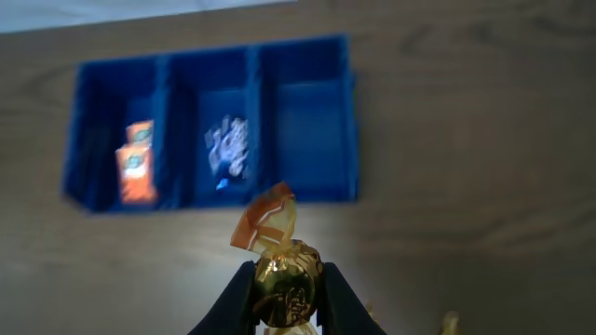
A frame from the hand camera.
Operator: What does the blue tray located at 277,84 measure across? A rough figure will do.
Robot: roughly 17 cm
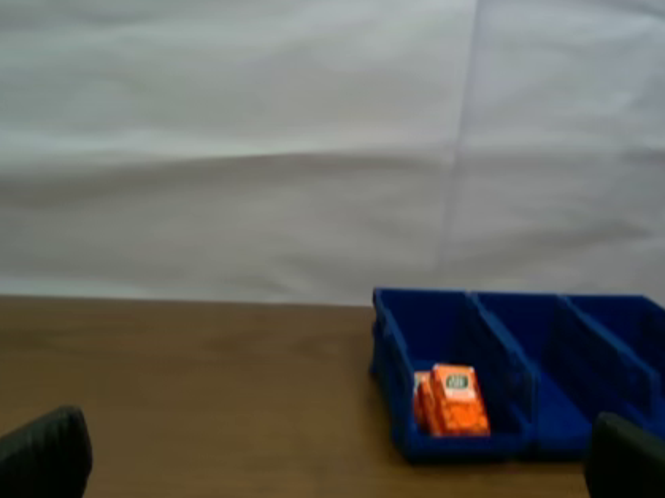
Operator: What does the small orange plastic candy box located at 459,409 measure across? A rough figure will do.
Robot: roughly 4 cm
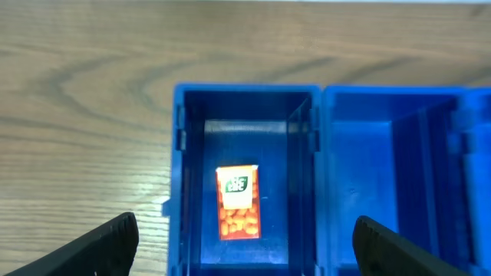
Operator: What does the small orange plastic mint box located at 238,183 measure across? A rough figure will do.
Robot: roughly 3 cm
